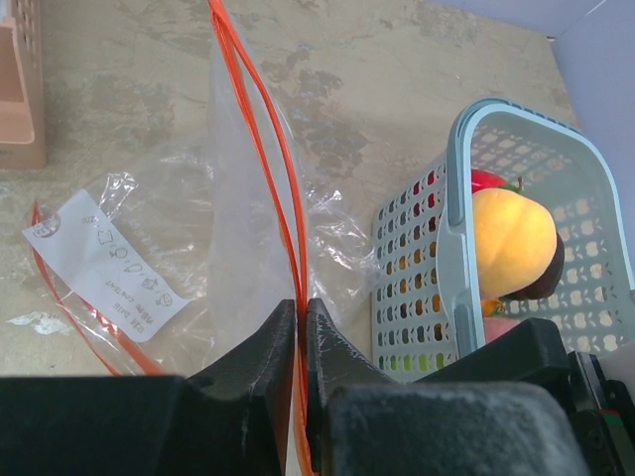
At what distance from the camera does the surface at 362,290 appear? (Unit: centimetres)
About 38.9 centimeters

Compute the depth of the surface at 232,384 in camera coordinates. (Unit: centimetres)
About 7.1 centimeters

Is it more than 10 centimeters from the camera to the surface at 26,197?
Yes

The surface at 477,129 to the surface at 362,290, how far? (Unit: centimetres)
About 18.3 centimeters

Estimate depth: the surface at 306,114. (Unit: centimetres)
About 44.8 centimeters

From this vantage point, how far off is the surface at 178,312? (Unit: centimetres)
About 32.8 centimeters

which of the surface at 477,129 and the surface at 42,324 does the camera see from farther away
The surface at 477,129

